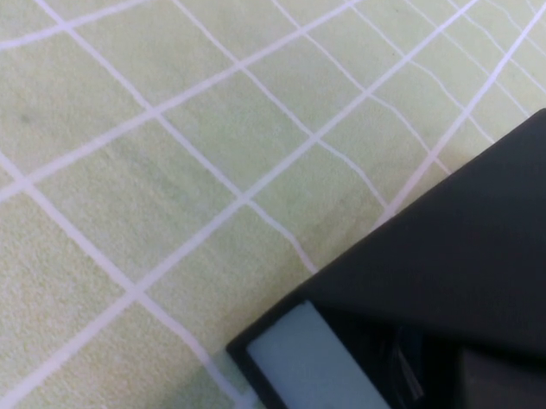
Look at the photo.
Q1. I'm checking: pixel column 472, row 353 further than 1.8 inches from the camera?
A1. Yes

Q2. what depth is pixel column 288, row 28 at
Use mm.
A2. About 223 millimetres

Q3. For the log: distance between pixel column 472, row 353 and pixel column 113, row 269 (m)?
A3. About 0.086 metres

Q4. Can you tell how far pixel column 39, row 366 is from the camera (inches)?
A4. About 4.4 inches

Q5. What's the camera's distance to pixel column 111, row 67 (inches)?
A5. About 6.5 inches

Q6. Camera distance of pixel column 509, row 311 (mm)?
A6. About 99 millimetres

